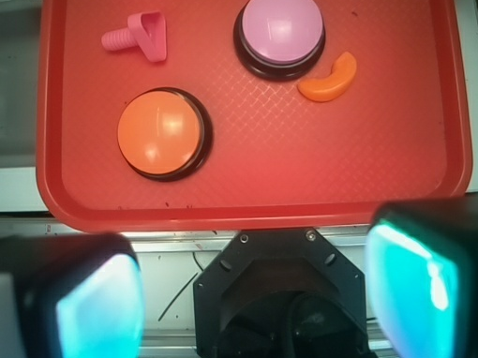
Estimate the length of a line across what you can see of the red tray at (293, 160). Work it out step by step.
Real span ≈ 41.4 cm
Edges: (39, 81), (463, 68)
Apparent span = √((463 - 39)² + (81 - 68)²) = 424 px
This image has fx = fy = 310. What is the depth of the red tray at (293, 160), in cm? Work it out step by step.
Distance from the camera = focal length × real span / apparent span = 310 × 41.4 / 424 = 30.3 cm
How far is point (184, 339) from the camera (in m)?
0.291
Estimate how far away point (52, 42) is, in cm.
29.6
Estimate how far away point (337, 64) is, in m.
0.297
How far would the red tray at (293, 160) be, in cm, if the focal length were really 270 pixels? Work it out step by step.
Distance from the camera = focal length × real span / apparent span = 270 × 41.4 / 424 = 26.4 cm
